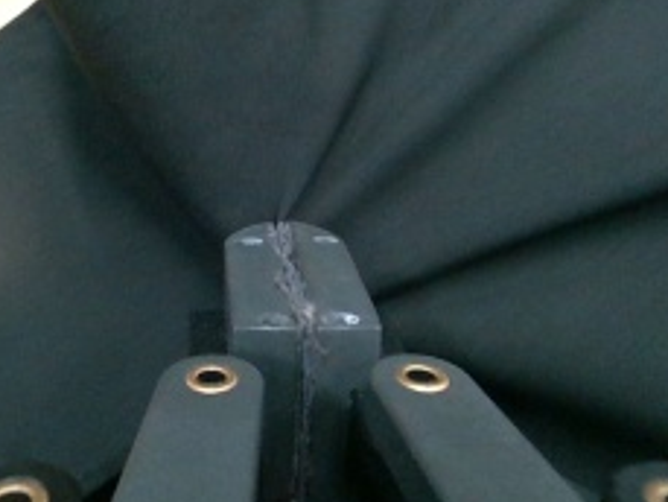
Out of the surface at (631, 448) and the surface at (412, 404), closest to the camera is the surface at (412, 404).
Seen from the camera, of the surface at (208, 383) and the surface at (234, 211) the further one is the surface at (234, 211).
The camera's distance to the surface at (450, 436) comes out to 3 in.
The straight-line distance between the surface at (631, 448) and the surface at (208, 383) is 3 in.
The camera sees the surface at (290, 448) at a depth of 3 in.
Relative to the camera, the surface at (252, 389) sits at a depth of 3 in.
